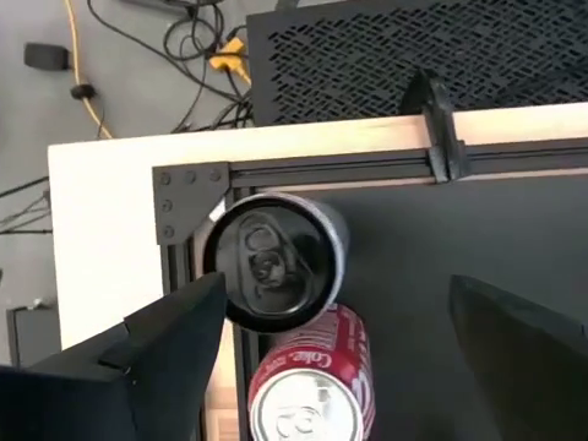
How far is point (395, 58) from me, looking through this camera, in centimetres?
55.6 cm
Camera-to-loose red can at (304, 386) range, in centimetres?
18.4 cm
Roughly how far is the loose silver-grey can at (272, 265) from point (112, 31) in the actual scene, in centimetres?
134.7 cm
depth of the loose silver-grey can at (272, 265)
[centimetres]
15.1 cm
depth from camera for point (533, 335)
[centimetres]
7.1 cm
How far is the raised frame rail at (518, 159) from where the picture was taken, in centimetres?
27.4 cm
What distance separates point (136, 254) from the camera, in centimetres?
32.7 cm
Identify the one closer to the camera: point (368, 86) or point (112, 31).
point (368, 86)
